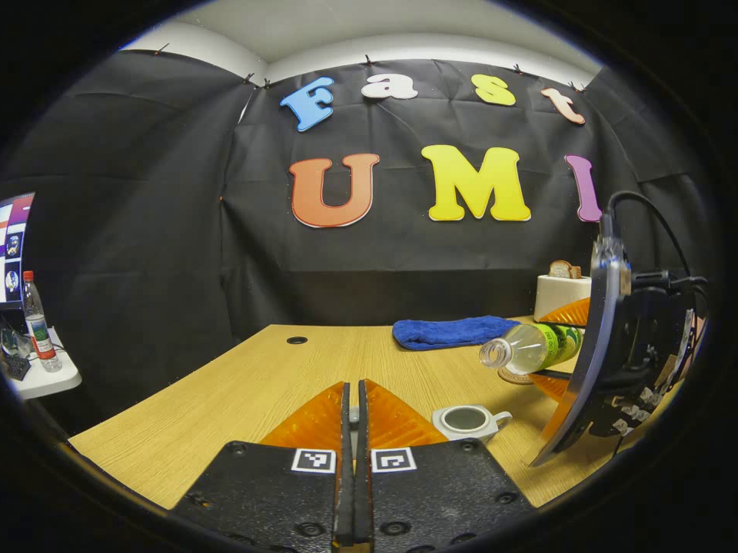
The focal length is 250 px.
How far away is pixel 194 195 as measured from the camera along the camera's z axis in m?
0.64

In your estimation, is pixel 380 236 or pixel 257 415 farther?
pixel 380 236

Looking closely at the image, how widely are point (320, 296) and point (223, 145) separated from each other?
0.79 m

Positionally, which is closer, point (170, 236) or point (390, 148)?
point (170, 236)

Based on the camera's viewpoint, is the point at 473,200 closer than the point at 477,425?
No

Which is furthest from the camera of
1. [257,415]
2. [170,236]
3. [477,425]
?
[170,236]

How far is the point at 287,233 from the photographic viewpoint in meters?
0.74

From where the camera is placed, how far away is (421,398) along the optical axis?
302 millimetres

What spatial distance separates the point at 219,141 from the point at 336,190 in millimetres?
567

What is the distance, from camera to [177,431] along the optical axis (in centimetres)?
16.1

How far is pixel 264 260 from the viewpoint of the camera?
0.75 metres

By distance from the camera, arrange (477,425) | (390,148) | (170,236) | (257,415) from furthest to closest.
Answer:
(390,148) → (170,236) → (257,415) → (477,425)

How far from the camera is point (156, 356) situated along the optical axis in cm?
48.8

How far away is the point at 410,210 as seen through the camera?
69.2 centimetres

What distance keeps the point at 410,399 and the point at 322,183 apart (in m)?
0.73

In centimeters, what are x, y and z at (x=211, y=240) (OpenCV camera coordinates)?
(-53.8, -14.7, 70.8)

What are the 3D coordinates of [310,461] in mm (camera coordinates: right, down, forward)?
(-18, 71, 58)

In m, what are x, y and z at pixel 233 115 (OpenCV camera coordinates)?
(-0.574, -0.815, 0.728)

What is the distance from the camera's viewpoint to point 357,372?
399 mm

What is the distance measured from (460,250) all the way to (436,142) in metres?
0.42

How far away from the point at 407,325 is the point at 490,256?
33.4 centimetres

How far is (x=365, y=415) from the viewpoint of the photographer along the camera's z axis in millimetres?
101

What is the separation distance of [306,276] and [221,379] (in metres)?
0.45
